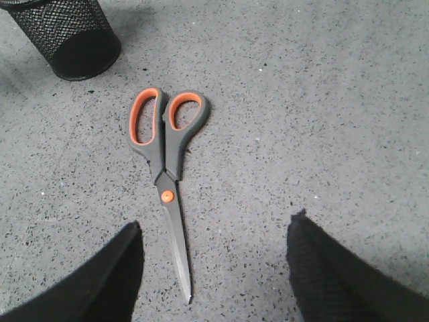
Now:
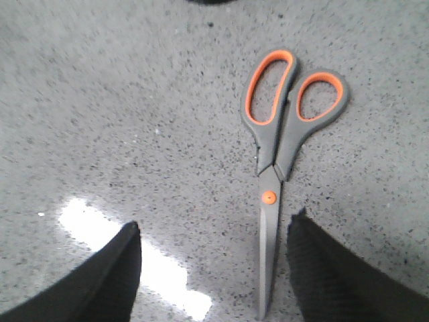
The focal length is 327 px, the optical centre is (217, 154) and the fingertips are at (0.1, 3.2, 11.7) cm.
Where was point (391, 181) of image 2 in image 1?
[260, 150]
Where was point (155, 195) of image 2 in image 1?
[69, 236]
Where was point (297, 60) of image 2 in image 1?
[163, 92]
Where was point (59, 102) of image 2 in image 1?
out of view
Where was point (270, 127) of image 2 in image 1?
[154, 143]
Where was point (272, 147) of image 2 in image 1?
[159, 158]
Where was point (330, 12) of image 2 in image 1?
[180, 56]
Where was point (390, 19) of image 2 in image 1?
[224, 47]
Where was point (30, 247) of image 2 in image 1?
out of view
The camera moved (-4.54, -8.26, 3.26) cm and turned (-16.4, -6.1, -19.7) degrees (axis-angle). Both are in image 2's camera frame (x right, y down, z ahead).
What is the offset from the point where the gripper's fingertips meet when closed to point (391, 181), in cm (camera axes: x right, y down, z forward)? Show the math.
Same point in image 1: (260, 150)
Lens distortion: small
Without the rotation = (260, 150) rotated by (16.4, 6.1, 19.7) degrees = (313, 76)
Parallax in y = 76 - 181 = -105 px
Pixels from centre = 76 - 154 = -78 px
Depth = (focal length * move down - pixels from centre * move ahead) / parallax = (327 * (-8.26) - (-78) * 3.26) / (-105) = (-2701.02 - (-254.28)) / (-105) = -2446.74 / (-105) = 23.3 cm
Right of the camera = (x - centre x) * depth / focal length = (391 - 217) * 23.3 / 327 = 12.4 cm
Down from the camera = (y - centre y) * depth / focal length = (181 - 154) * 23.3 / 327 = 1.9 cm
From the fingertips = (right, down, depth) - fingertips = (12.4, 1.9, 23.3) - (0.1, 3.2, 11.7) = (12.3, -1.3, 11.6) cm
Between the fingers? no
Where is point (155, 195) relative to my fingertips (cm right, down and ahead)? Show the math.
Same point in image 1: (69, 236)
Lens distortion: small
Without the rotation = (69, 236) rotated by (16.4, 6.1, 19.7) degrees = (108, 95)
Parallax in y = 95 - 195 = -100 px
Pixels from centre = 95 - 154 = -59 px
Depth = (focal length * move down - pixels from centre * move ahead) / parallax = (327 * (-8.26) - (-59) * 3.26) / (-100) = (-2701.02 - (-192.34)) / (-100) = -2508.68 / (-100) = 25.1 cm
Right of the camera = (x - centre x) * depth / focal length = (155 - 217) * 25.1 / 327 = -4.8 cm
Down from the camera = (y - centre y) * depth / focal length = (195 - 154) * 25.1 / 327 = 3.1 cm
From the fingertips = (right, down, depth) - fingertips = (-4.8, 3.1, 25.1) - (0.1, 3.2, 11.7) = (-4.9, -0.1, 13.4) cm
Between the fingers? no
